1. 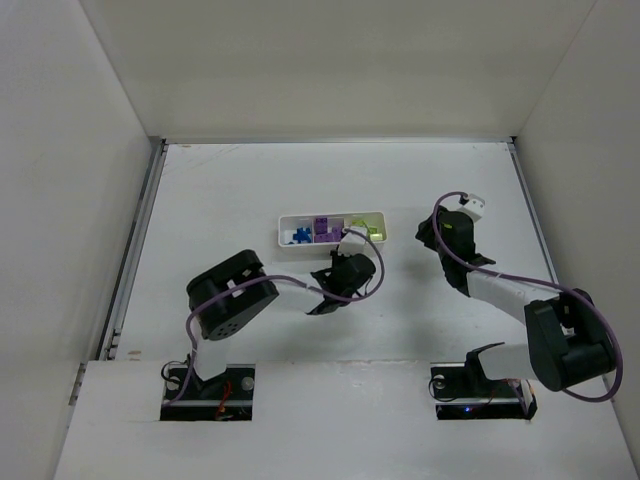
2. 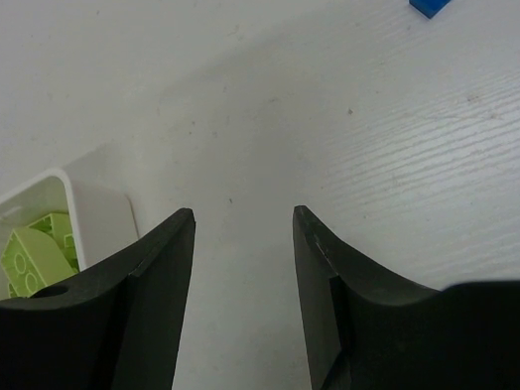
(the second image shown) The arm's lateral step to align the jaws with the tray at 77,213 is 0.09 metres to the left.
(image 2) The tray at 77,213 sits 0.21 metres from the camera.
